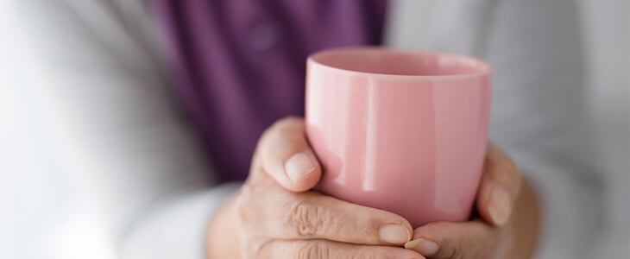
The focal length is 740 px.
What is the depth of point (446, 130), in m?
0.335
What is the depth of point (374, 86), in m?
0.328
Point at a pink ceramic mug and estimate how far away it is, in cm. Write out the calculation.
Location: (400, 129)
Endpoints: (306, 70), (479, 175)
Apparent size = √((479 − 306)² + (175 − 70)²) = 202 px
Real size ≈ 9.3 cm
Depth = focal length × real size ÷ apparent size = 740 × 9.3 ÷ 202 = 34.1 cm
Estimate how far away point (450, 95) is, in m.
0.330
